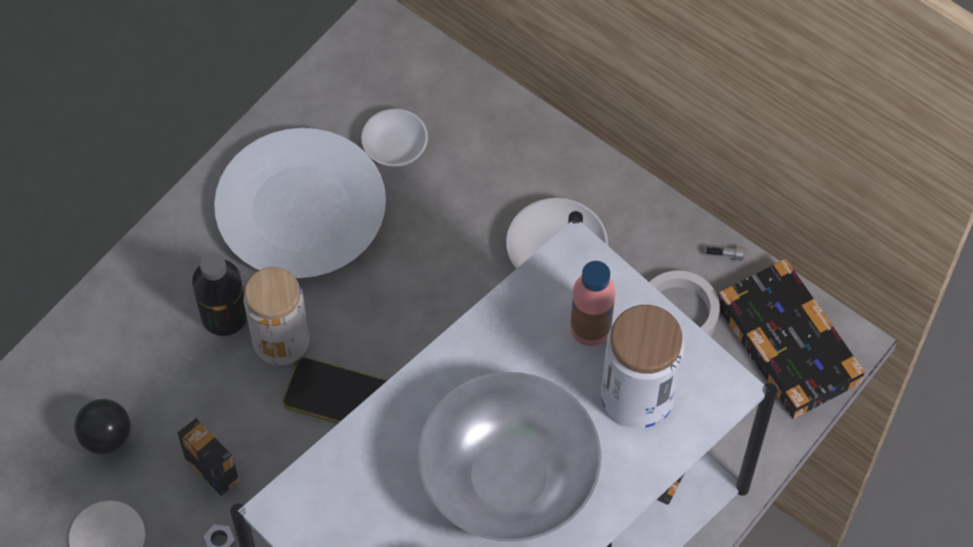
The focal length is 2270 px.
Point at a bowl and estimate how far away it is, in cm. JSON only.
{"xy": [394, 137], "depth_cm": 291.3}
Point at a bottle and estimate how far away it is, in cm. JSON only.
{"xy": [593, 304], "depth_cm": 237.8}
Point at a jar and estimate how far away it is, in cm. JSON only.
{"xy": [276, 316], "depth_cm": 265.1}
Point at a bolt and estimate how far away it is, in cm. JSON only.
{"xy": [727, 252], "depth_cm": 282.7}
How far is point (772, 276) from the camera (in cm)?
278.7
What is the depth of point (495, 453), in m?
2.402
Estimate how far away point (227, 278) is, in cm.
269.6
